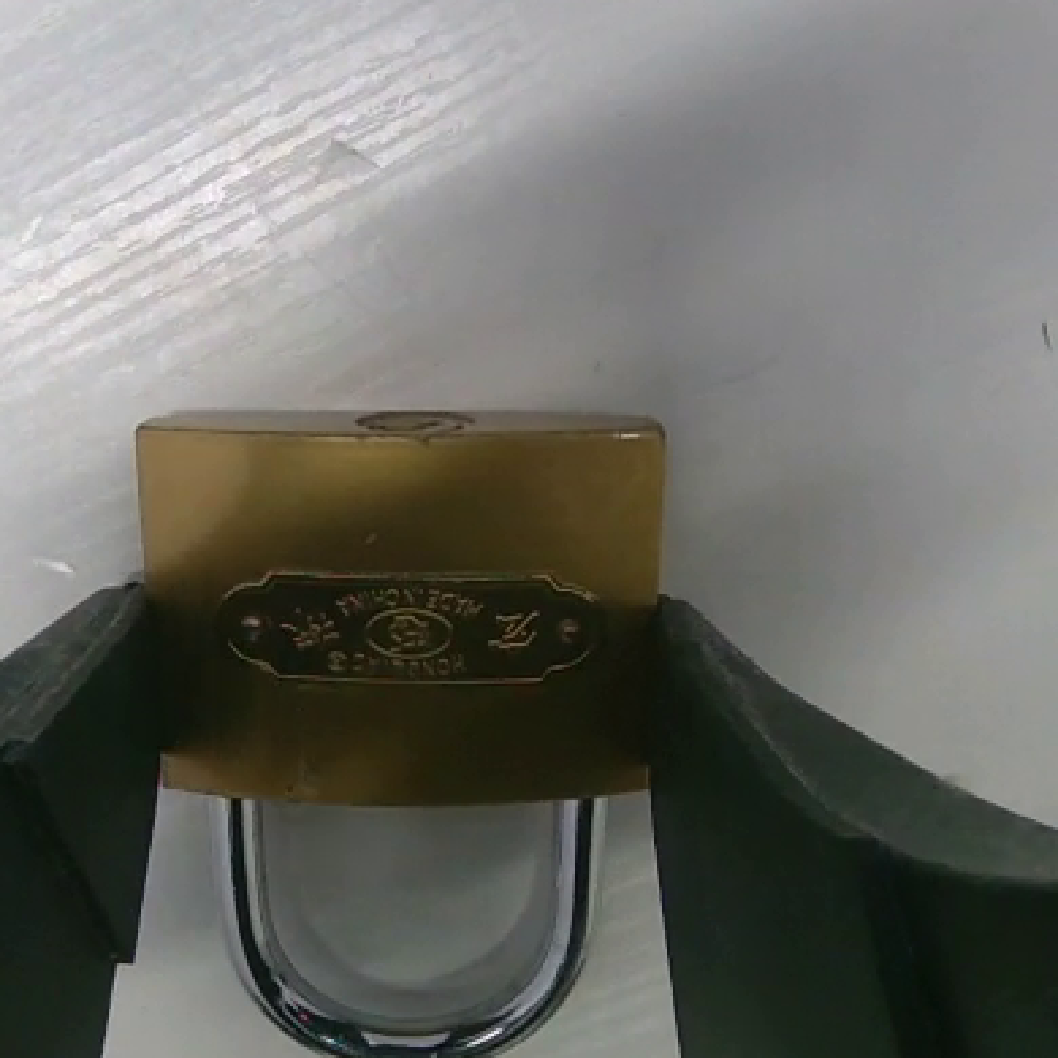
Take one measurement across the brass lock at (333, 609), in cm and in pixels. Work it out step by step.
Real span ~ 6.3 cm
Edges: (153, 609), (652, 609)
Apparent span = 652 - 153 = 499 px
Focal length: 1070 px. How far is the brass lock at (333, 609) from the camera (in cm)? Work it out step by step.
Depth = focal length * real span / apparent span = 1070 * 6.3 / 499 = 13.5 cm
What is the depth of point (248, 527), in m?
0.13
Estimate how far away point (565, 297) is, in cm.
14.1
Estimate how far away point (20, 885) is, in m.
0.09
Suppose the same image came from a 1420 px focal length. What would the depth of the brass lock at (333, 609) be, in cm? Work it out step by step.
Depth = focal length * real span / apparent span = 1420 * 6.3 / 499 = 17.9 cm
